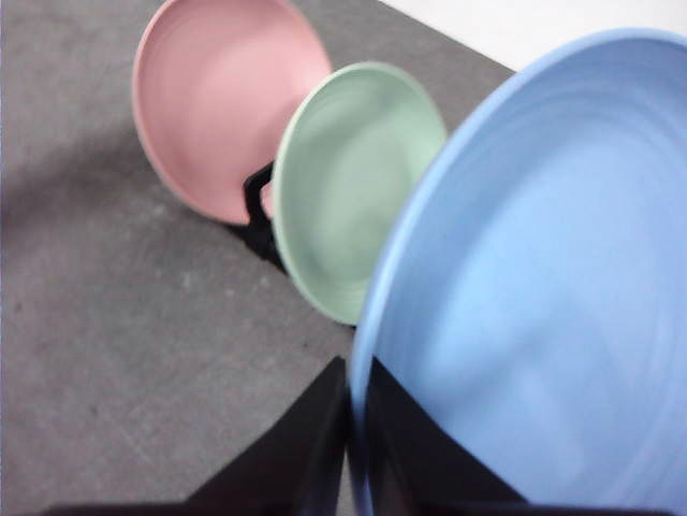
please estimate depth for the blue plate at (526, 290)
(A) 8 inches
(B) 4 inches
(C) 6 inches
C
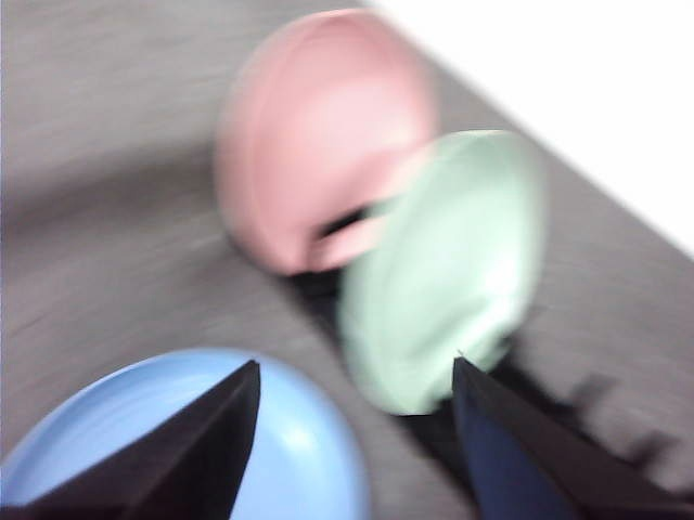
please estimate depth for the spot at pixel (611, 495)
(A) 6 inches
(B) 3 inches
(C) 11 inches
(D) 23 inches
B
